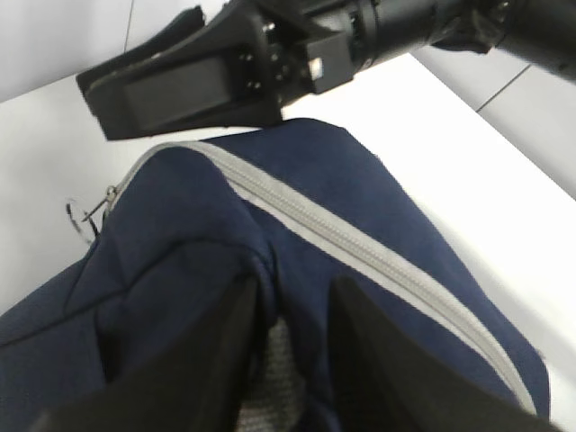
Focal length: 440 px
Q: Tell me the distance between the camera and pixel (416,102). [meters] Just the number.
A: 0.62
Q: Looking at this photo, what's the depth of pixel (24,267) in meters? Just the number.
A: 0.32
Q: is pixel (66,244) further away than 0.1 m from cam
Answer yes or no.
A: Yes.
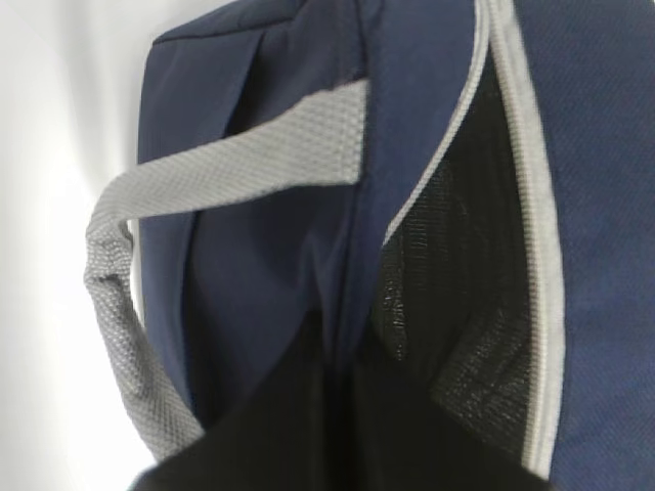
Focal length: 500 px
Q: Tell me the distance between the camera and pixel (29,220). [meters] Just the number.
A: 0.29
Q: Looking at this photo, what's the depth of pixel (126,71) in meters? Just the number.
A: 0.30
Q: is pixel (8,388) further away than 0.7 m from cam
Answer yes or no.
A: No.
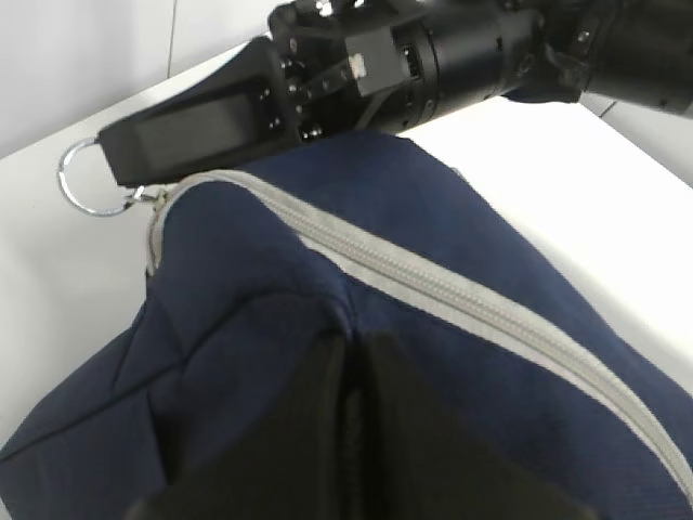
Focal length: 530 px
Q: Tell me the distance between the camera and pixel (295,477). [meters] Just the number.
A: 0.06
Q: Looking at this photo, what's the depth of pixel (533,159) in meters? Just the number.
A: 0.56
Q: is pixel (89,129) further away than 0.2 m from cam
Answer yes or no.
A: Yes.
